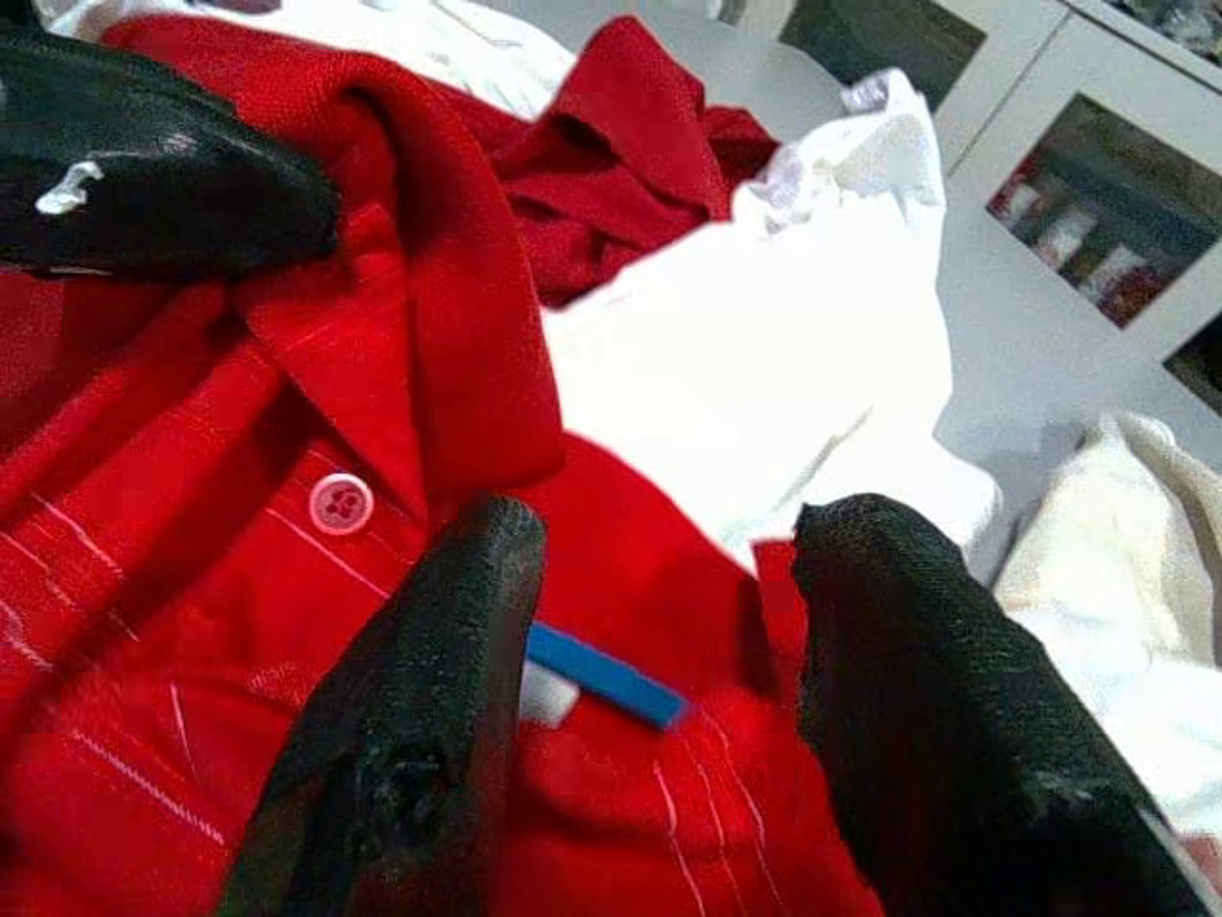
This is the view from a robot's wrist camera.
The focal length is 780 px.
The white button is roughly 1.1 centimeters across.
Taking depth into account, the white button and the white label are 5.3 centimeters apart.
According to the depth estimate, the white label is 13.5 centimeters from the camera.
